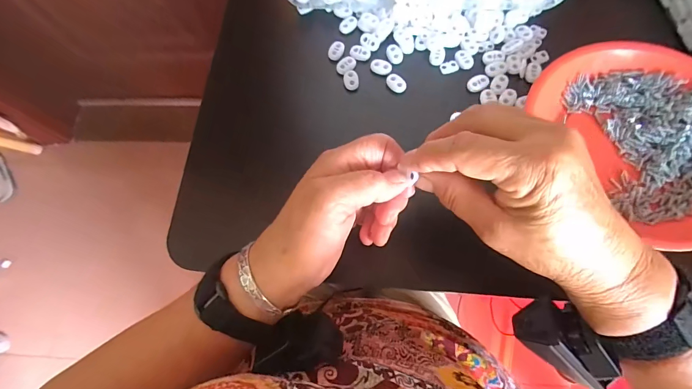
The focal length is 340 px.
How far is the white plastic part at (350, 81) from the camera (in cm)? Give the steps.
Endpoints: (351, 70), (351, 90)
Physical size ≈ 2.2 cm
Size in the image = 90 - 70 = 20 px
Depth = focal length * physical size / size in the image = 340 * 2.2 / 20 = 37.4 cm
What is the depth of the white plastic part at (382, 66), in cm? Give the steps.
Endpoints: (370, 67), (392, 67)
Physical size ≈ 2.3 cm
Size in the image = 392 - 370 = 22 px
Depth = focal length * physical size / size in the image = 340 * 2.3 / 22 = 35.5 cm
